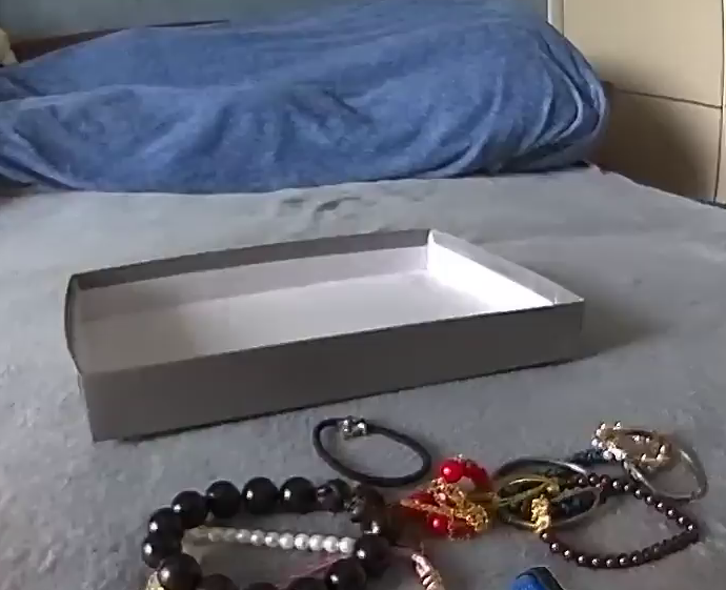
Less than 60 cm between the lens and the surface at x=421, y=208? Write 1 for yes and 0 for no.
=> 0
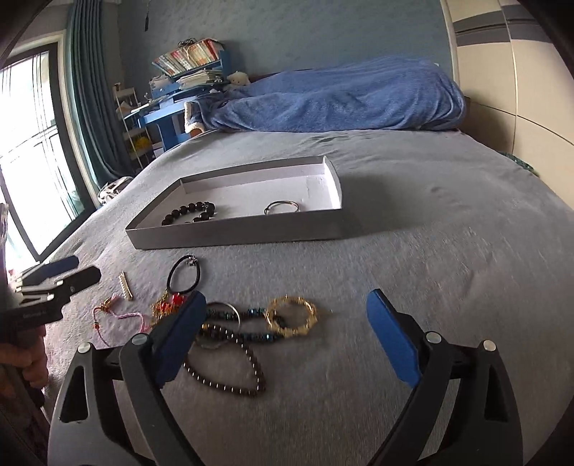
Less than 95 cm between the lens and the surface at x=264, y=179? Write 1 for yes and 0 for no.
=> 1
